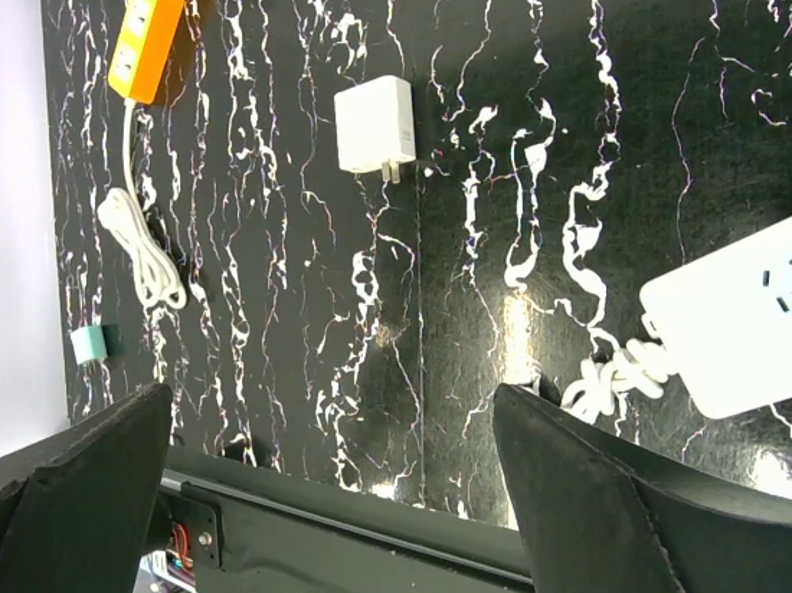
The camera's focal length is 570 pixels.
forward gap from the gripper tips along the gripper's pointing direction to the white power strip at (720, 313) (inches): 4.1
the white power strip at (720, 313) left-right relation to gripper: right
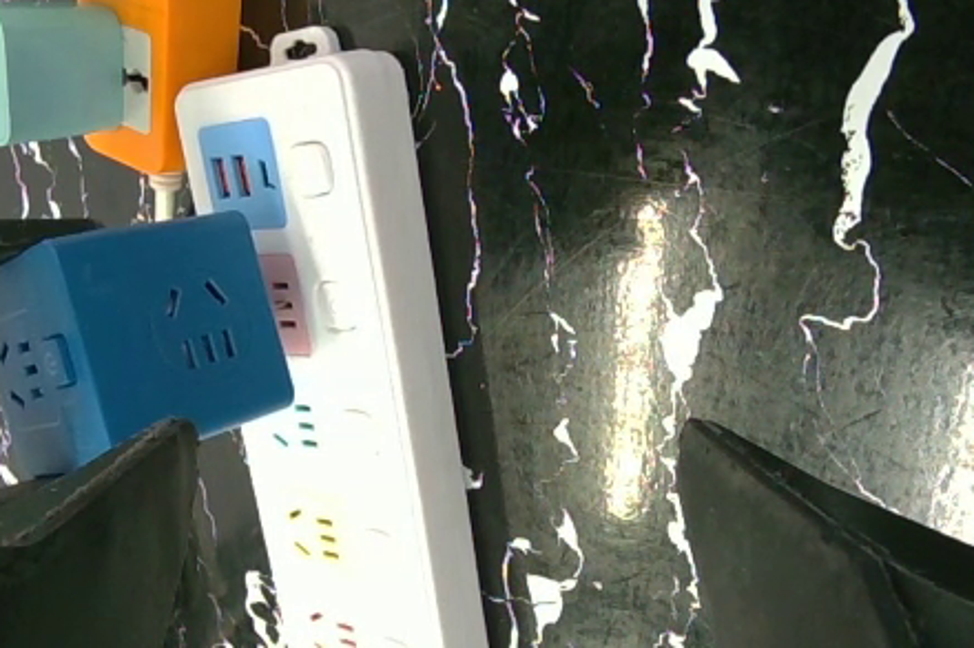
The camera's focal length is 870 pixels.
forward gap from the gripper tips along the gripper's pointing direction to the white power strip at (299, 144) (inches): 4.8
the white power strip at (299, 144) left-right relation to gripper: left
